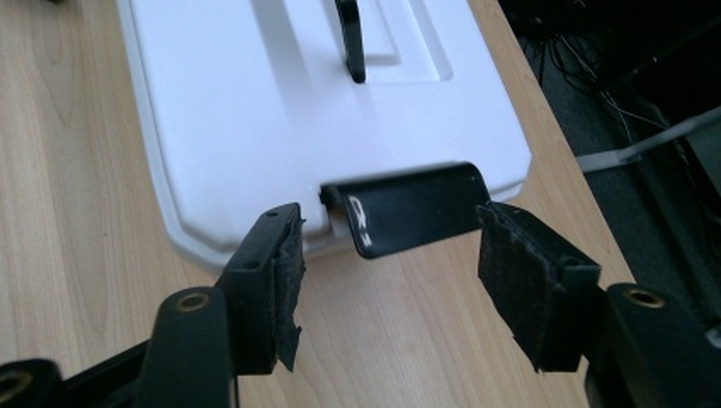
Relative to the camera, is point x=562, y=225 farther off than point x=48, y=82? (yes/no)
yes

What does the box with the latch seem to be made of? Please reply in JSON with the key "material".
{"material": "plastic"}

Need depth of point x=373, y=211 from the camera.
13.5 centimeters

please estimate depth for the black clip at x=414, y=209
14.1 centimeters

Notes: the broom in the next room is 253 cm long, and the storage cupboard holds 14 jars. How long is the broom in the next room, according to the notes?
The broom in the next room is 253 cm long.

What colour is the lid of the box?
White

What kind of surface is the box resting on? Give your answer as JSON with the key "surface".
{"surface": "light wood-grain tabletop"}

